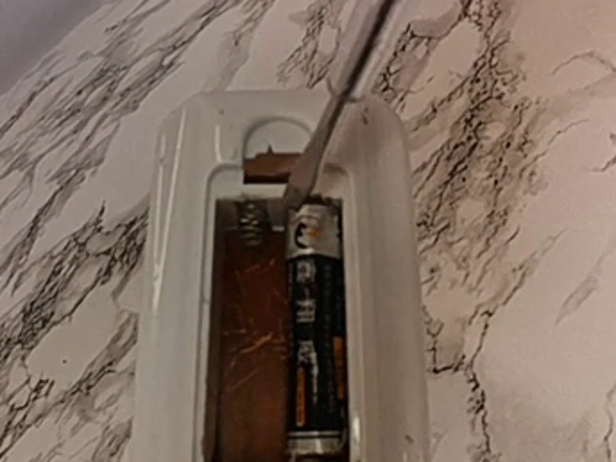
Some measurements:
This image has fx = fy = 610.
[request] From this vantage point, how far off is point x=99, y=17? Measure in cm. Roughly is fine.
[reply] approximately 52 centimeters
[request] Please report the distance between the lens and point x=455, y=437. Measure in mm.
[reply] approximately 170 millimeters
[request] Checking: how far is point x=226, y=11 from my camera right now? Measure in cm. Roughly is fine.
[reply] approximately 41 centimeters
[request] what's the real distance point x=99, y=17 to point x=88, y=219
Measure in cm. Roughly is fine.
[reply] approximately 29 centimeters
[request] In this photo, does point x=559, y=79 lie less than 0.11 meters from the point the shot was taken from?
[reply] no
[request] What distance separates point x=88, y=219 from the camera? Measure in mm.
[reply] approximately 316 millimeters
